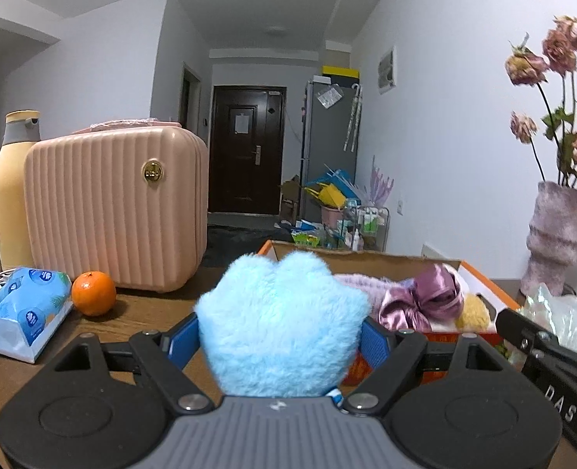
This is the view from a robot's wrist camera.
Distance of the surface at (75, 114) from the lens? [centimetres] Just the number. Answer: 214
I wonder if the surface at (45, 343) is further away from the camera than the surface at (307, 136). Write 1 for yes and 0 for no. Answer: 0
From where this photo was taken, how far away is the surface at (196, 19)? [centimetres] Just the number. Answer: 270
camera to the surface at (189, 397) distance pls
[centimetres] Just the number. Answer: 6
What distance separates the surface at (246, 148) from the camera? [centimetres] Just the number. Answer: 448
